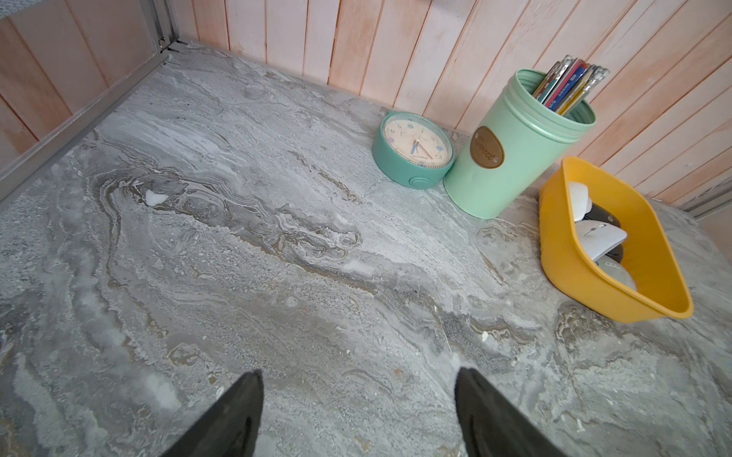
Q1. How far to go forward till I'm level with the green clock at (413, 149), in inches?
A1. 12.4in

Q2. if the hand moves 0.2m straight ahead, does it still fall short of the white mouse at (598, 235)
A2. yep

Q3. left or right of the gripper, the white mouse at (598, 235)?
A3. right

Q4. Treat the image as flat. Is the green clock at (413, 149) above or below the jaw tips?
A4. above

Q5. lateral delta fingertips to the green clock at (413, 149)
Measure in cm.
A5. right: 7.6cm

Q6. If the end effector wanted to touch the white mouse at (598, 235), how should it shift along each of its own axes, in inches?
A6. right: 12.5in, down: 2.7in, forward: 9.5in

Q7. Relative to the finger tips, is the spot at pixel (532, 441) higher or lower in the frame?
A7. lower

